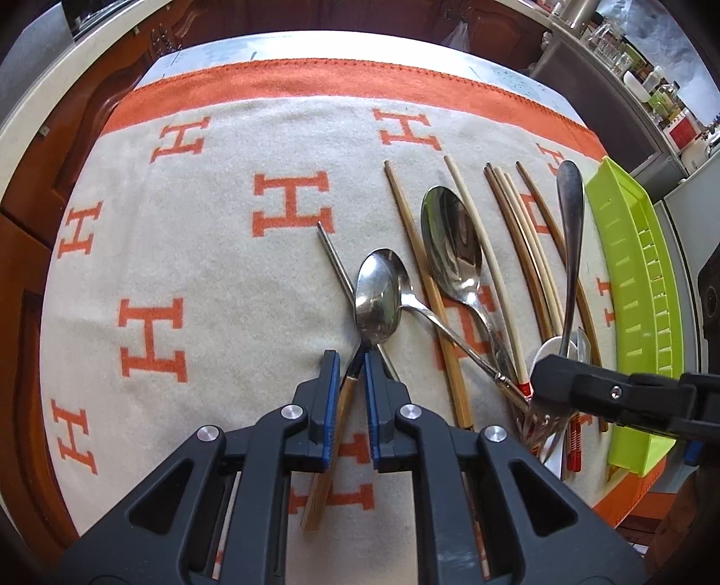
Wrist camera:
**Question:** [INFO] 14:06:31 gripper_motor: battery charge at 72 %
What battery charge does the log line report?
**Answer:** The log line reports a battery charge of 72 %.

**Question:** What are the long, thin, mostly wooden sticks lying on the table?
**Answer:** Chopsticks

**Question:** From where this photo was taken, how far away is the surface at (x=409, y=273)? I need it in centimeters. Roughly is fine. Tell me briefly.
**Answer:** Depth: 15 centimetres.

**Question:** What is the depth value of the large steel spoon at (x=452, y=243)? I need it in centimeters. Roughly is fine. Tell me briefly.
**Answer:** Depth: 14 centimetres.

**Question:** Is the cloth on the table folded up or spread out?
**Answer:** Spread out

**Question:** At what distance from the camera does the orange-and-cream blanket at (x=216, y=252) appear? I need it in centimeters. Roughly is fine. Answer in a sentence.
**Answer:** The camera is 14 centimetres from the orange-and-cream blanket at (x=216, y=252).

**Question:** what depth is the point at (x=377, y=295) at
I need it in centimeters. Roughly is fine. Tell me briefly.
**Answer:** About 13 centimetres.

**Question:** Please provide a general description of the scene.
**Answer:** A table in a kitchen is covered with a pale cloth that has an orange border and a repeated orange letter pattern. Spoons, chopsticks and other utensils lie in a loose group beside a lime-green plastic tray. Dark gripper jaws reach in from the bottom of the view.

